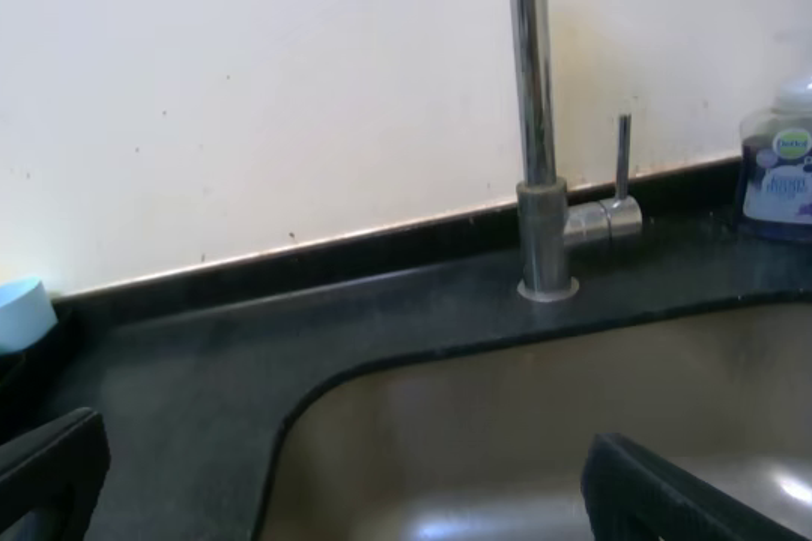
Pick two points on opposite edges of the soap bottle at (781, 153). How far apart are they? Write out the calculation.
Actual span ≈ 12.0 cm
Endpoints: (781, 86), (781, 239)
Apparent span = 239 - 86 = 153 px
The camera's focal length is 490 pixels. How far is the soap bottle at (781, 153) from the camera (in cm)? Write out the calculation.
Depth = focal length × actual span / apparent span = 490 × 12.0 / 153 = 38.4 cm
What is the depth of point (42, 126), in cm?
46.2
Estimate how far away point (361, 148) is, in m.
0.457
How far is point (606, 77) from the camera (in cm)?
42.6
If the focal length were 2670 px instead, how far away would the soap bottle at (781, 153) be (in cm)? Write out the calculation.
Depth = focal length × actual span / apparent span = 2670 × 12.0 / 153 = 209.4 cm
